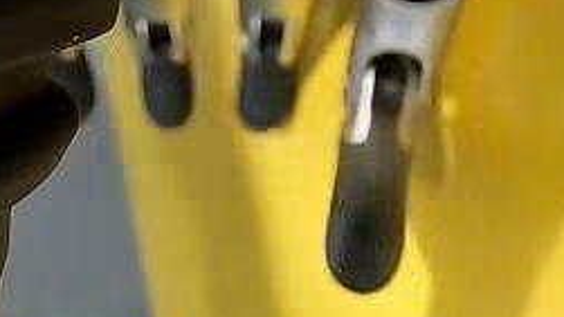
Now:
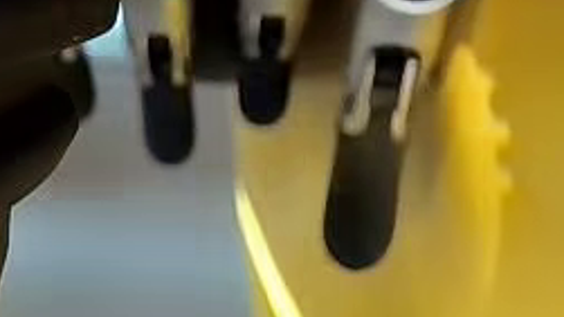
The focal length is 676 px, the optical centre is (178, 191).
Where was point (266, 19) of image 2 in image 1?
on the gripper
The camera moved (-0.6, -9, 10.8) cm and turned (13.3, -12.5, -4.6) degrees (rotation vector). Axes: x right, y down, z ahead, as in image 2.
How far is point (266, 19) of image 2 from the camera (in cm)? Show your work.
Match in image 1: it moves with the camera, so can't triangulate
Depth by eye ≈ 14.3 cm
